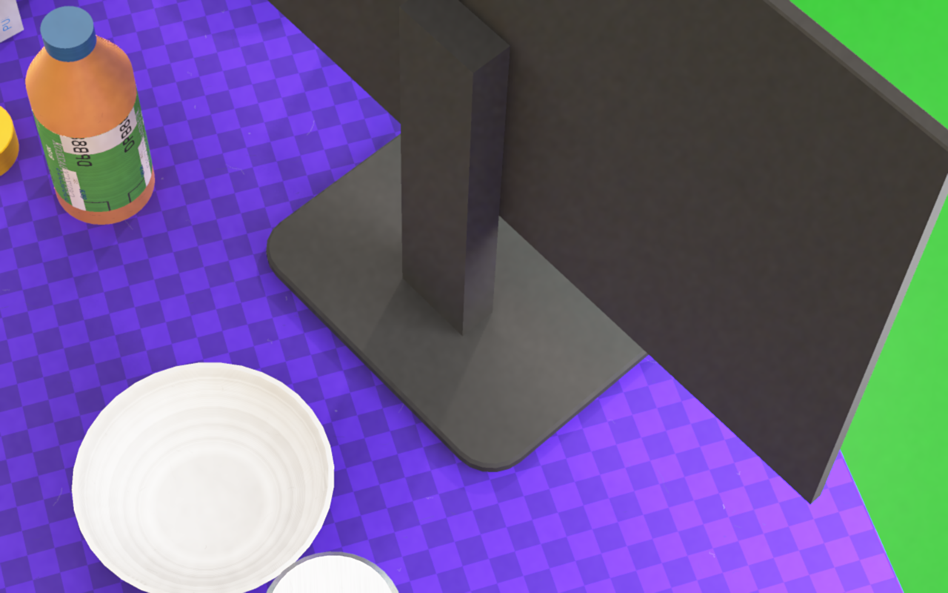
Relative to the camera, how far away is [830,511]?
46.79 inches

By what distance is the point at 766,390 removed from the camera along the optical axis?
1.02 metres

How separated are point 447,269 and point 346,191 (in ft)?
0.42

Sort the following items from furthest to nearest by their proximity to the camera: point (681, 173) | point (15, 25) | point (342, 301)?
point (15, 25)
point (342, 301)
point (681, 173)

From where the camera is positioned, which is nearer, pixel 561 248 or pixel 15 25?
pixel 561 248

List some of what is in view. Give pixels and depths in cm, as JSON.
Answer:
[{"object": "bottle", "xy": [89, 120], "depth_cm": 117.7}, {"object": "monitor", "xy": [637, 195], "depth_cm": 99.9}]

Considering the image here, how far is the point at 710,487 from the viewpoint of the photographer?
3.918 ft

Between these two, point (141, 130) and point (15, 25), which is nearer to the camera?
point (141, 130)

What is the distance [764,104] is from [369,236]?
0.45 metres

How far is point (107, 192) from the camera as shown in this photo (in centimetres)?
124.4

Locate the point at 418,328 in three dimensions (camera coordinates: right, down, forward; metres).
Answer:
(-0.034, 0.019, 1.231)

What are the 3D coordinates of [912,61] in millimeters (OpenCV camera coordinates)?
(529, -283, 2439)

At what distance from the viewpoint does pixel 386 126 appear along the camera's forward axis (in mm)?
1317

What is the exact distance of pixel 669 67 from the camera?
90.0 centimetres

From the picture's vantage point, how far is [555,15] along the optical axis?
37.49 inches

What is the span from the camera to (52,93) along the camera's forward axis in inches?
46.05

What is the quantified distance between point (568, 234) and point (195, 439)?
26.8 centimetres

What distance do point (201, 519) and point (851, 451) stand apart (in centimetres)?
115.5
